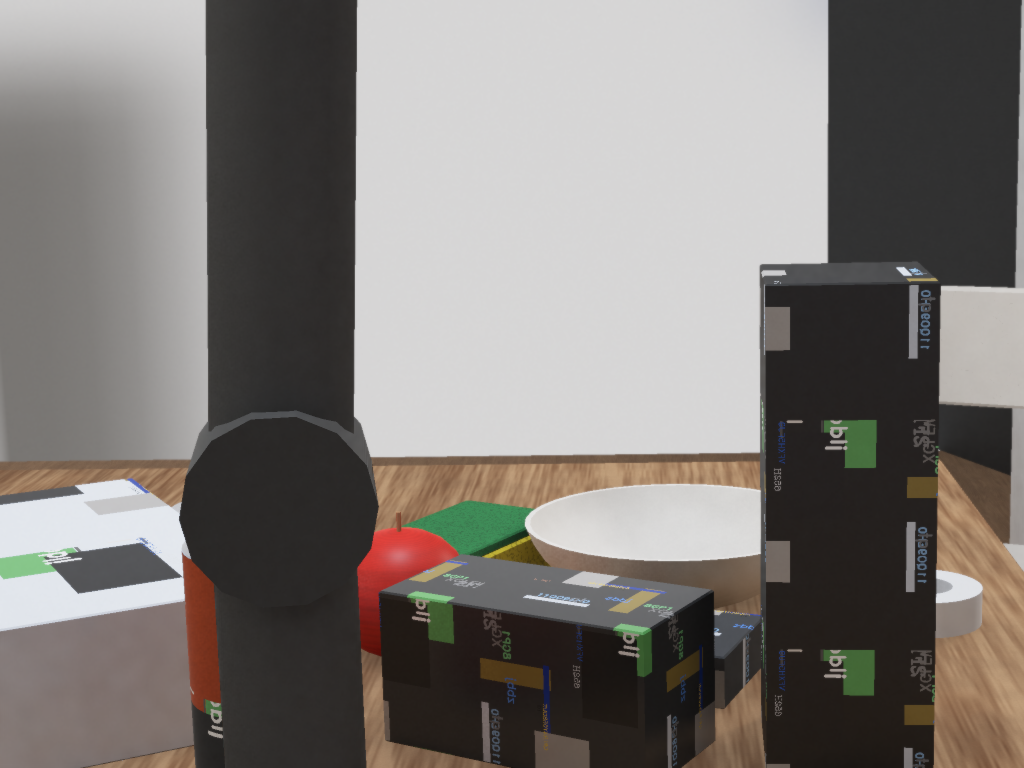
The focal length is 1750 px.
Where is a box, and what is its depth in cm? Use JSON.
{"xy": [547, 666], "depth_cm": 73.8}
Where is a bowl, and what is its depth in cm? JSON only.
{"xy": [658, 535], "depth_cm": 106.2}
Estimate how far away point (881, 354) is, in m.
0.70
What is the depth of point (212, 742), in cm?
67.6
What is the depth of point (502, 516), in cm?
105.0
